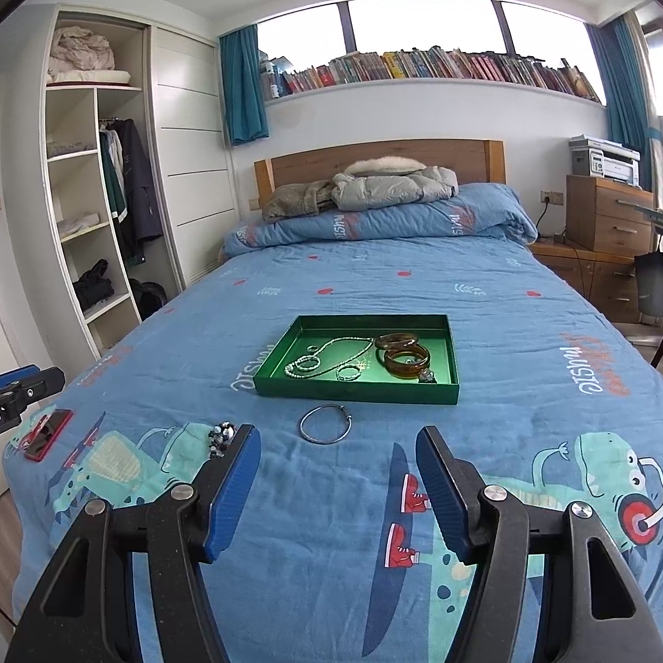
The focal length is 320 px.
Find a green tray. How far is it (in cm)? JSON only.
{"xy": [375, 385], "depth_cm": 42.0}
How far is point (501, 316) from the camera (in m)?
0.620
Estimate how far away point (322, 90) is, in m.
1.497
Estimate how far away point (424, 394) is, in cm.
41.0
